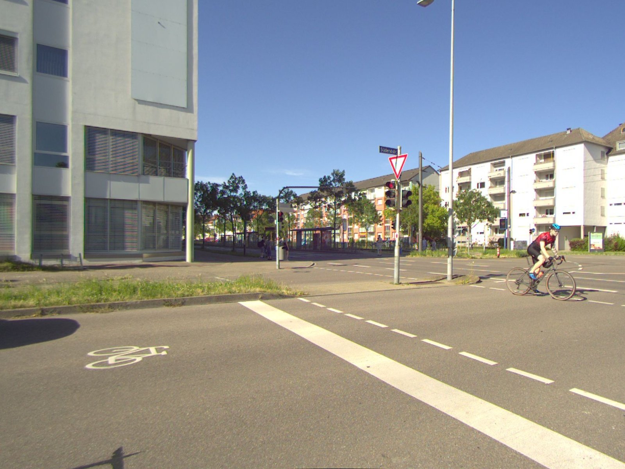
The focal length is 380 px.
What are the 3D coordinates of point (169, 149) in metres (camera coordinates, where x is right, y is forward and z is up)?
(-8.61, 24.03, 4.95)

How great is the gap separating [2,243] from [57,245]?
6.83 feet

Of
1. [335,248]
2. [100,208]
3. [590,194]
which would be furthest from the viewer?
[590,194]

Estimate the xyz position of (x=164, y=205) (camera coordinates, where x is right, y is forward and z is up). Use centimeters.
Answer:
(-880, 2375, 166)

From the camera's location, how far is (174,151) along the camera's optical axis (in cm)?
2488

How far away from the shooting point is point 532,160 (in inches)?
2269

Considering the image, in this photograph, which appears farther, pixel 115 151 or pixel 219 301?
pixel 115 151

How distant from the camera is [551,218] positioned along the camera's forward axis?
5519 cm

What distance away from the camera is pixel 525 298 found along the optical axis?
28.6 ft

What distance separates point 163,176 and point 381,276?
1418 centimetres

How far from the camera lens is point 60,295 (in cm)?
750

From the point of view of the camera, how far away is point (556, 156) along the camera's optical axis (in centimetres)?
5474

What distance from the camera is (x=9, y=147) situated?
19102 millimetres

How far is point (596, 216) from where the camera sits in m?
54.0

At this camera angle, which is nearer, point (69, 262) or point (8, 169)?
point (69, 262)

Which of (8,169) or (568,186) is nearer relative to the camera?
(8,169)

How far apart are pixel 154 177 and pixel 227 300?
51.9 feet

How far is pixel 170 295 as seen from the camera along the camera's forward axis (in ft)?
26.3

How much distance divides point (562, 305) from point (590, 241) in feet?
136

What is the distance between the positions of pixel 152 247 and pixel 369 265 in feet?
41.2

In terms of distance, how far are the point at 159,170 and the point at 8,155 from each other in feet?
28.2

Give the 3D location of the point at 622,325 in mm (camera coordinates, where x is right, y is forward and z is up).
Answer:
(5207, 6092, -1466)

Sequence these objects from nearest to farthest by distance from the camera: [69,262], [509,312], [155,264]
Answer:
1. [509,312]
2. [69,262]
3. [155,264]
